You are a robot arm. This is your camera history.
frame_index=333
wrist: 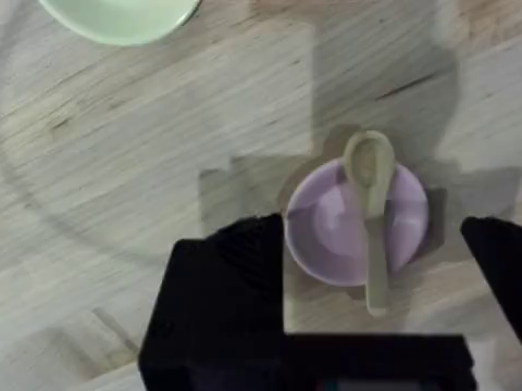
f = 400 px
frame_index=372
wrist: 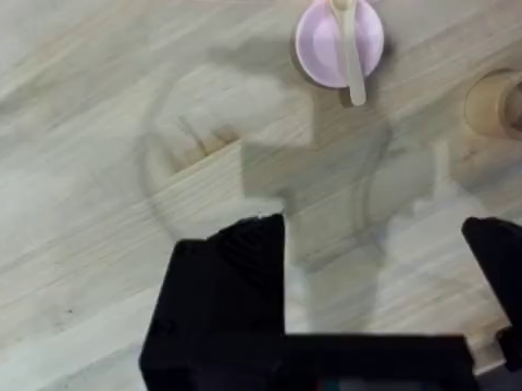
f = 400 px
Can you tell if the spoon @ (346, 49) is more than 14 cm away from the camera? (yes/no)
yes

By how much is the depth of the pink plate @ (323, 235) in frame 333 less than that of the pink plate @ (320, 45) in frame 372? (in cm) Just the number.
14

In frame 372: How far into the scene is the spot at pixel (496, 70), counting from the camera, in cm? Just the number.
36

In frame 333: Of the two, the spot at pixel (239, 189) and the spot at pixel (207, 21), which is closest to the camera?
spot at pixel (207, 21)

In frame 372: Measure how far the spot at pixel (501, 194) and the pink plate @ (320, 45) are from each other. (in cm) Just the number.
24

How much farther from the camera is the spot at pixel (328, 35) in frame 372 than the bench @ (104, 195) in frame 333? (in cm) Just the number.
14

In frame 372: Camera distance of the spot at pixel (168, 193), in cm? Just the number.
40

